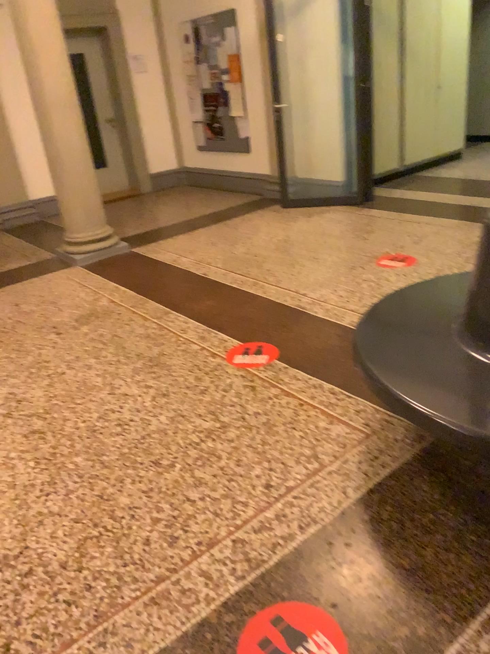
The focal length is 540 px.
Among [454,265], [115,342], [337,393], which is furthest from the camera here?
[454,265]

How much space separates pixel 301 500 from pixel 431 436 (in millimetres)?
569

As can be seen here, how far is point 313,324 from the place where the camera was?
3.27 meters

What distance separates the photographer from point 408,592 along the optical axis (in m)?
1.57

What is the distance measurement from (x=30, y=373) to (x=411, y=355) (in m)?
2.16

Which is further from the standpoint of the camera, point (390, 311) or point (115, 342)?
point (115, 342)

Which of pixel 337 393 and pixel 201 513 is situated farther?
pixel 337 393

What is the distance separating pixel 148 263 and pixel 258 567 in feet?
11.4

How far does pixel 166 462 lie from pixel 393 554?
3.16 feet

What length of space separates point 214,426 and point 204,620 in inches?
37.9

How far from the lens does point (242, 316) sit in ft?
11.5

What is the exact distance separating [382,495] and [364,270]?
7.68ft

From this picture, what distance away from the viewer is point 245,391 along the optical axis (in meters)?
2.69

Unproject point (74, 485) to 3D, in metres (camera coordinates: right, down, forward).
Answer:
(-0.67, 0.66, 2.16)

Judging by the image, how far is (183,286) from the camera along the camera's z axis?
4164 millimetres

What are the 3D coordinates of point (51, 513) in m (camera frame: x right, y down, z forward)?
(-0.72, 0.72, 2.03)

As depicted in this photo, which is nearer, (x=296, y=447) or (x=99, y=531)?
(x=99, y=531)

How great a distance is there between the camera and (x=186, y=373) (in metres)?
2.92

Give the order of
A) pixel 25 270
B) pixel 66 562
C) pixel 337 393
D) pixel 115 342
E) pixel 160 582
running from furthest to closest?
pixel 25 270 → pixel 115 342 → pixel 337 393 → pixel 66 562 → pixel 160 582

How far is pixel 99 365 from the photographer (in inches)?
122

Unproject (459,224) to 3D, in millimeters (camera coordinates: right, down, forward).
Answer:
(1910, -841, 4809)

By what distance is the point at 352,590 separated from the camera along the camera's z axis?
1.60 meters

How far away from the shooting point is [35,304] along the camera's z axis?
4156 millimetres
